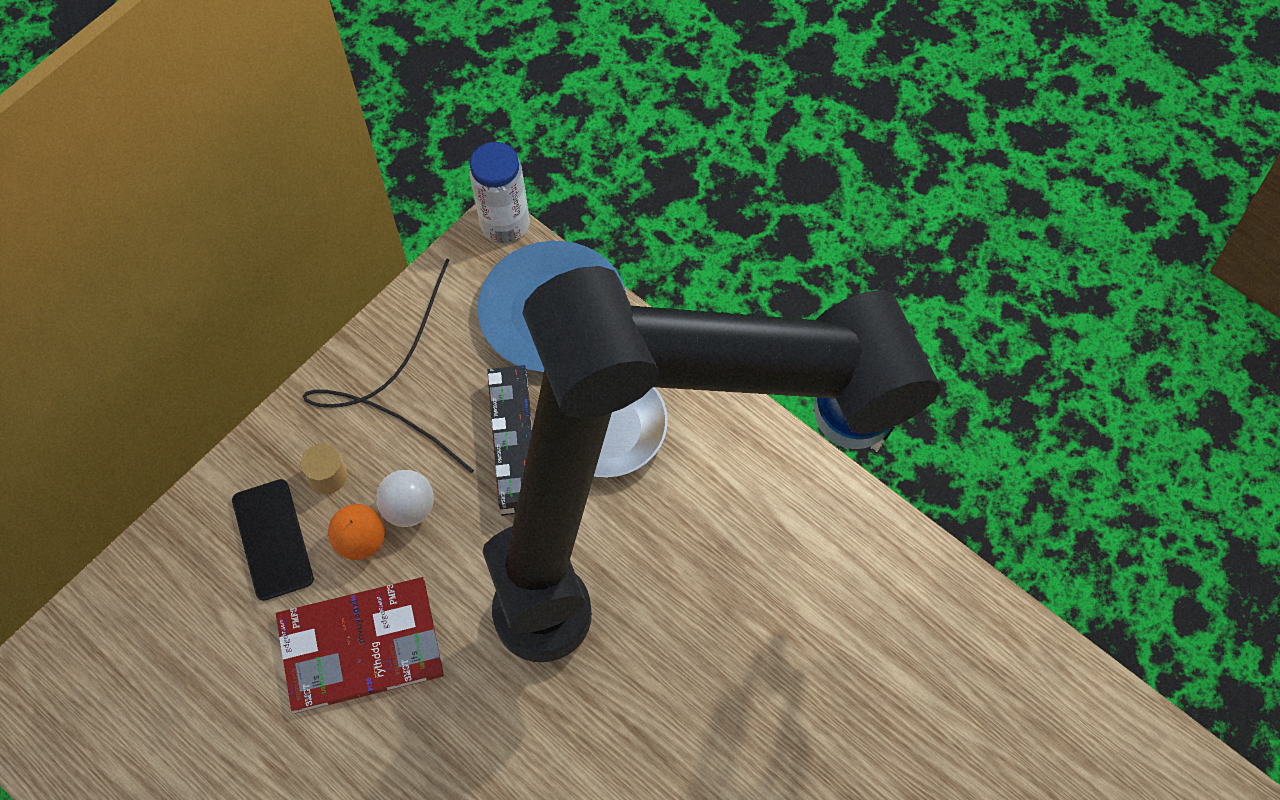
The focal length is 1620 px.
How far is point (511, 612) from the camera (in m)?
1.75
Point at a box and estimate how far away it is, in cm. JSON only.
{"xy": [509, 431], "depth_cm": 197.6}
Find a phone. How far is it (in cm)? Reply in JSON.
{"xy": [272, 540], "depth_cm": 195.3}
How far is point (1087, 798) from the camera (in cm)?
180.9
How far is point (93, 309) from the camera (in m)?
2.15
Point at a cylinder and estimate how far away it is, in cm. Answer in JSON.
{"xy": [323, 468], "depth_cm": 195.3}
